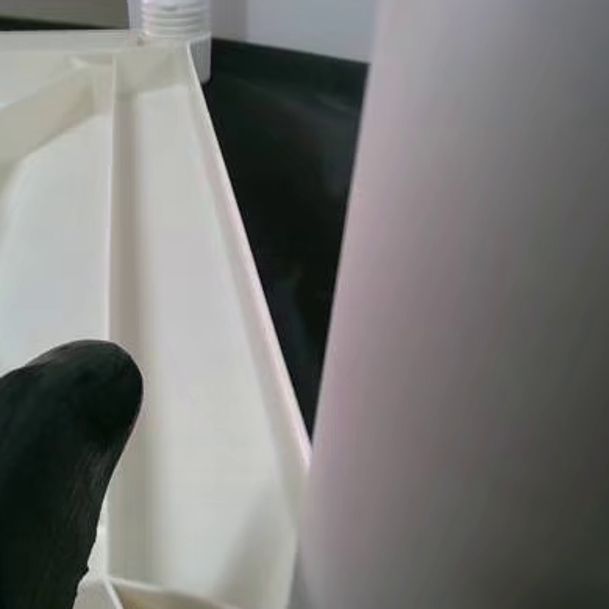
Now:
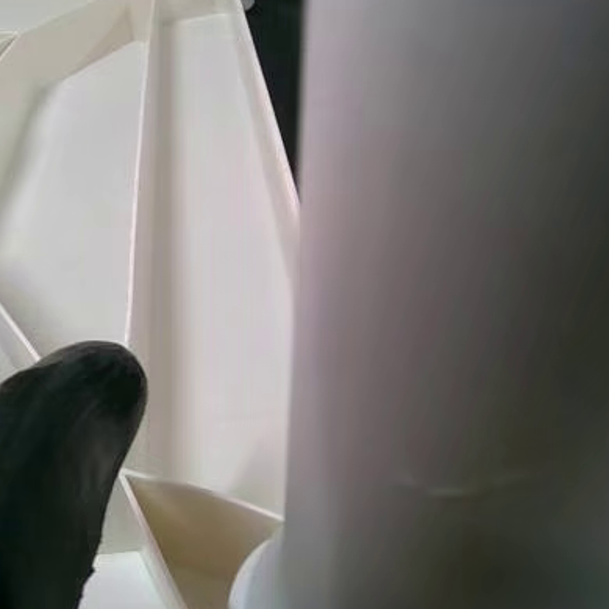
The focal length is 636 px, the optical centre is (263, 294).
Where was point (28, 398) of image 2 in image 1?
on the gripper
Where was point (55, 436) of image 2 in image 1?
on the gripper
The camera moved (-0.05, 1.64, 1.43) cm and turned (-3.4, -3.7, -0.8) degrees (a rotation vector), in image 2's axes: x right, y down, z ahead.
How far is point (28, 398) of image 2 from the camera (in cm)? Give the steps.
In image 1: it moves with the camera, so can't triangulate
Estimated depth ≈ 7.6 cm
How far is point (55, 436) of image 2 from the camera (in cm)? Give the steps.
In image 1: it moves with the camera, so can't triangulate
Estimated depth ≈ 7.1 cm
